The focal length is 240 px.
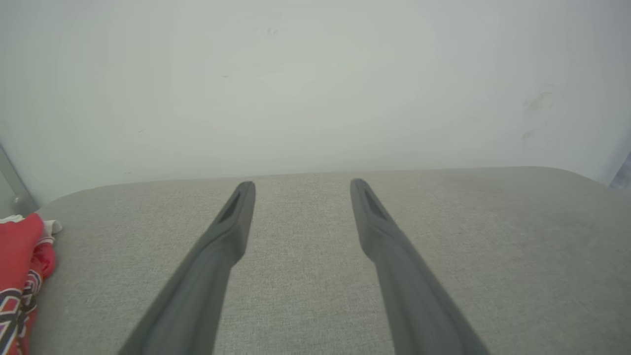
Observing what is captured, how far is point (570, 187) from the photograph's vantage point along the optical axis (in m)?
0.451

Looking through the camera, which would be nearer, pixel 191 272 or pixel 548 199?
pixel 191 272

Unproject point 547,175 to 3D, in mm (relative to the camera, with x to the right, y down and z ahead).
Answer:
(504, 13, 500)

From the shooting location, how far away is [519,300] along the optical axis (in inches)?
8.88

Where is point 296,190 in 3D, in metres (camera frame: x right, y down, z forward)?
(-0.030, 0.035, 0.404)

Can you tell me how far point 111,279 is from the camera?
0.783 feet

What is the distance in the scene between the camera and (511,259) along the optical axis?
0.888 feet

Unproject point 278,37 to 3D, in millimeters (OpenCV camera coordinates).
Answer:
(-74, -281, 511)

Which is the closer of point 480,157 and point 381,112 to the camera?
point 381,112

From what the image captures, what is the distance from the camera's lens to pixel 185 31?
48.3cm

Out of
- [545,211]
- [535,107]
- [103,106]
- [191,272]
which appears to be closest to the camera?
[191,272]

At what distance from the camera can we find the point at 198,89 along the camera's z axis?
53.4cm

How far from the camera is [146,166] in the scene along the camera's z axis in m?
0.596

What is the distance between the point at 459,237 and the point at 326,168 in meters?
0.400

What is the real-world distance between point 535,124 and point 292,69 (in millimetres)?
729

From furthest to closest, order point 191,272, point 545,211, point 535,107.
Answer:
point 535,107 → point 545,211 → point 191,272

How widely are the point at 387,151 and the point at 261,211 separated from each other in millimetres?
439

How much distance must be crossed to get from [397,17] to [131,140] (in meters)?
0.671

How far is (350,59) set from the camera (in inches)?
21.65

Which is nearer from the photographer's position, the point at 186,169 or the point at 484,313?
the point at 484,313

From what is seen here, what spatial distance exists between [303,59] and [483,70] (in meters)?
0.459

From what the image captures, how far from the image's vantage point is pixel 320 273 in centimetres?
24.9

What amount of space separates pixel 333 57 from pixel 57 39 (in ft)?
1.862
